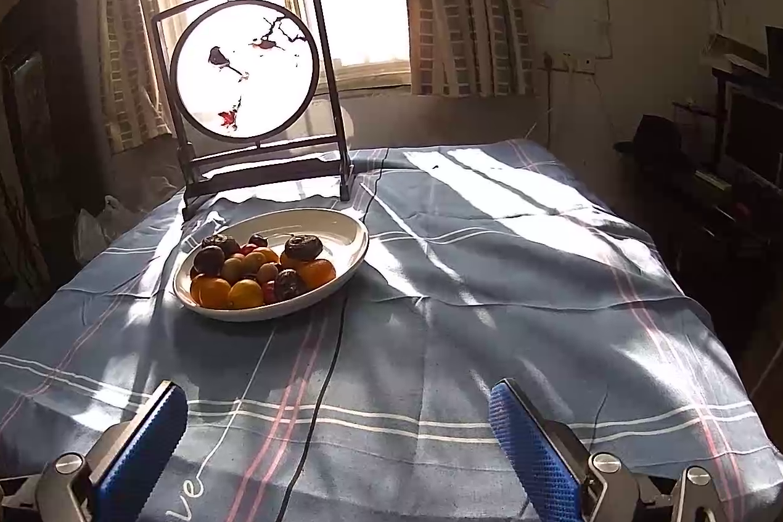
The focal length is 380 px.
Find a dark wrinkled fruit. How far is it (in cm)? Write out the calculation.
Position in the image: (304, 248)
Endpoints: (284, 248), (322, 248)
Apparent span = 322 − 284 = 38 px
Real span ≈ 4.3 cm
Distance = focal length × real span / apparent span = 380 × 4.3 / 38 = 43.0 cm
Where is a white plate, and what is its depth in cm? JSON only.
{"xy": [342, 234], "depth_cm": 52.5}
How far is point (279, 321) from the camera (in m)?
0.406
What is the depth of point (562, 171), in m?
0.624
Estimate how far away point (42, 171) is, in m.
1.479
